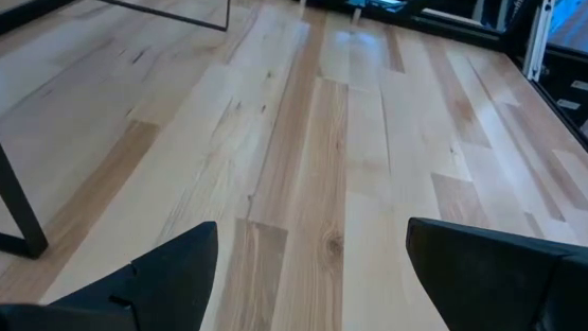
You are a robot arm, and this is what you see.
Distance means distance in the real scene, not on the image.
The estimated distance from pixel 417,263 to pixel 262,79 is 14.2 inches.
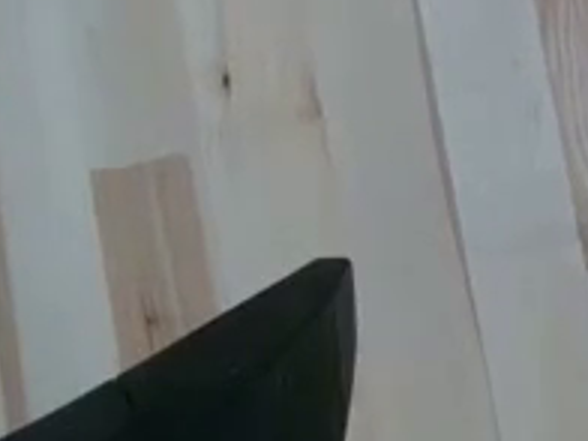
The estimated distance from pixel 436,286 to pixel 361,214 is 1.6 inches.
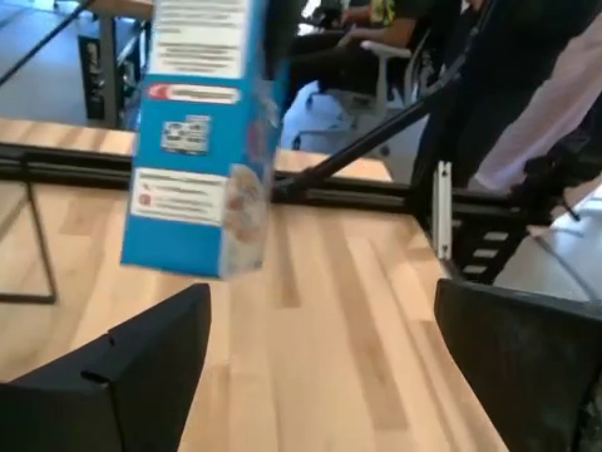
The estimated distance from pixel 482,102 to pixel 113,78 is 67.5 inches.
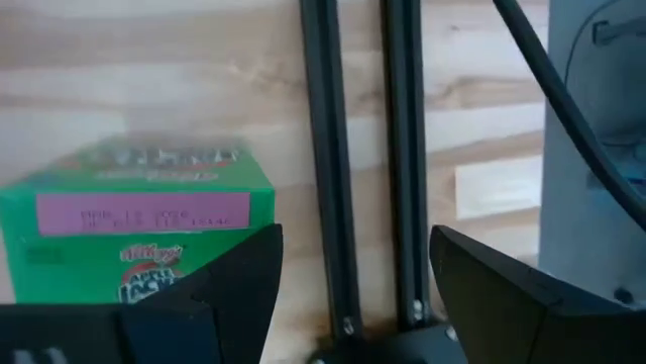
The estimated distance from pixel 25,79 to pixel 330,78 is 7.0 inches.
